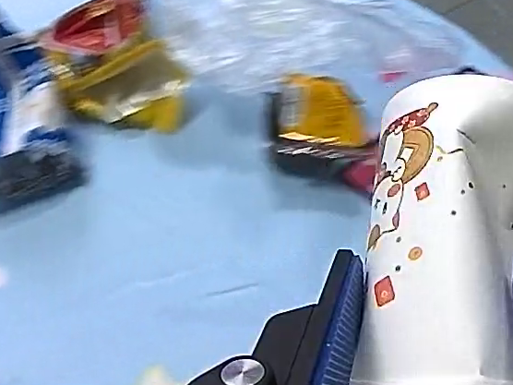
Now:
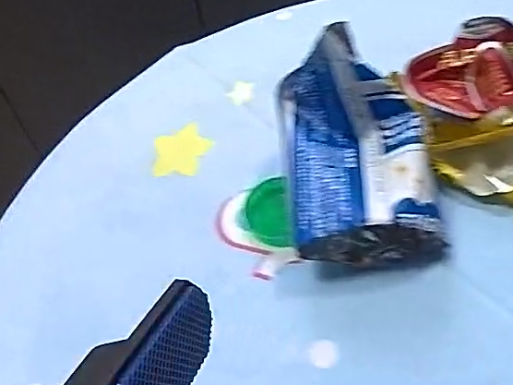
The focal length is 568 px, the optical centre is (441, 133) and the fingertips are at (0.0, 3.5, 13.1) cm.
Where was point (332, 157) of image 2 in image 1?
out of view
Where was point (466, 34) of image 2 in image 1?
out of view
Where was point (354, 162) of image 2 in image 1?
[4, 108]
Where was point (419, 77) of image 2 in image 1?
[68, 30]
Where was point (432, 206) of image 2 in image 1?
[60, 133]
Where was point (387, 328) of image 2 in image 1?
[44, 247]
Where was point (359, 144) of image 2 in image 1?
[8, 93]
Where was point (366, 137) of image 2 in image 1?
[13, 85]
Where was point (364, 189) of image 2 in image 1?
[7, 128]
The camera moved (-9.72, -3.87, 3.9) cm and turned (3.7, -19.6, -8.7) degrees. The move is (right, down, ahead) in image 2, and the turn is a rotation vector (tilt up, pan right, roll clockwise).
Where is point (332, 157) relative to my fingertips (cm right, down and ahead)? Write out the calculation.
In image 1: out of view, so can't triangulate
Depth by eye ≈ 26.4 cm
Right of the camera = (x - centre x) * depth / focal length = (332 - 441) * 26.4 / 568 = -5.1 cm
Down from the camera = (y - centre y) * depth / focal length = (157 - 133) * 26.4 / 568 = 1.1 cm
Offset = (right, down, depth) - fingertips = (-5.1, 1.1, 26.4) - (0.0, 3.5, 13.1) = (-5.1, -2.4, 13.3) cm
If I closed now, would that point be between the fingertips? no
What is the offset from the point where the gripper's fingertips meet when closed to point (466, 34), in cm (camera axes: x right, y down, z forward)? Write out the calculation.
In image 1: out of view, so can't triangulate
Depth by eye ≈ 33.3 cm
Right of the camera = (x - centre x) * depth / focal length = (466 - 441) * 33.3 / 568 = 1.5 cm
Down from the camera = (y - centre y) * depth / focal length = (34 - 133) * 33.3 / 568 = -5.8 cm
Offset = (right, down, depth) - fingertips = (1.5, -5.8, 33.3) - (0.0, 3.5, 13.1) = (1.5, -9.3, 20.2) cm
If I closed now, would that point be between the fingertips? no
